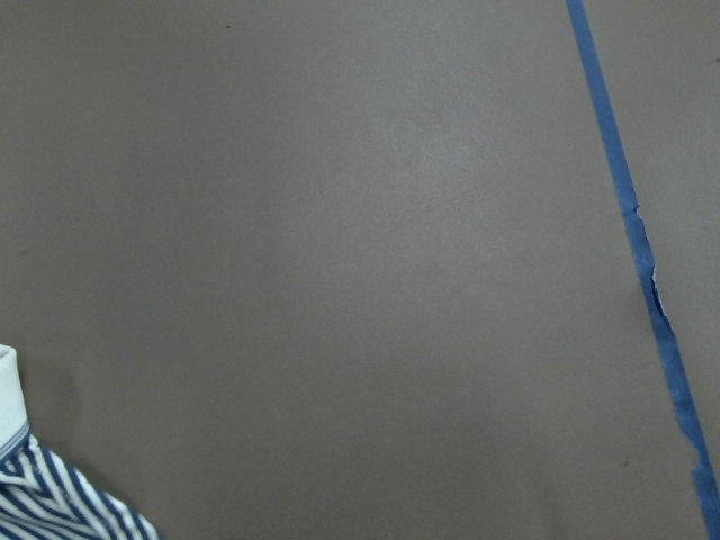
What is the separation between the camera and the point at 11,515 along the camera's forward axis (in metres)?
0.233

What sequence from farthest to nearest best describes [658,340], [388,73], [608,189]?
[388,73]
[608,189]
[658,340]

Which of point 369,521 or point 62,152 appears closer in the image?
point 369,521

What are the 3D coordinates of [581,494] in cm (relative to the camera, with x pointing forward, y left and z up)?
(24.0, -10.1, -10.5)

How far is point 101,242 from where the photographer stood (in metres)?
0.281

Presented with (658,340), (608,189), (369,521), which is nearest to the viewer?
(369,521)

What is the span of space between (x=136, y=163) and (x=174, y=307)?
0.089 meters

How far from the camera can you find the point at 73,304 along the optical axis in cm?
27.1

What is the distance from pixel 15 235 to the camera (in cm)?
28.3

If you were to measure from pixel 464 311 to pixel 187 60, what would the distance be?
0.223 meters

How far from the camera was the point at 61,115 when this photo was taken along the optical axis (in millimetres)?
306

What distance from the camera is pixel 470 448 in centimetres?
24.7

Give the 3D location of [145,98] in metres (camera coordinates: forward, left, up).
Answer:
(0.308, 0.128, 0.101)

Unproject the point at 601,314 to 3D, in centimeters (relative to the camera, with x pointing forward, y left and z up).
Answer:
(26.5, -12.2, -2.4)

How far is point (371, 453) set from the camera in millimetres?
247

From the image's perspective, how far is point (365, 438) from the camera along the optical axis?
249mm

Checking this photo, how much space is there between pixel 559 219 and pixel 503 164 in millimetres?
43

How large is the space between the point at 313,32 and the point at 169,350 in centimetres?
20.8

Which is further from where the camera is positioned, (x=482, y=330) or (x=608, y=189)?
(x=608, y=189)

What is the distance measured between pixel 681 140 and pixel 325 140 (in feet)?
0.664

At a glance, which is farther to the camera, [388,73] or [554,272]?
[388,73]

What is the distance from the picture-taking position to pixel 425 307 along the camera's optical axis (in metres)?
0.268

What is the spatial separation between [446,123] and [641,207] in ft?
0.383
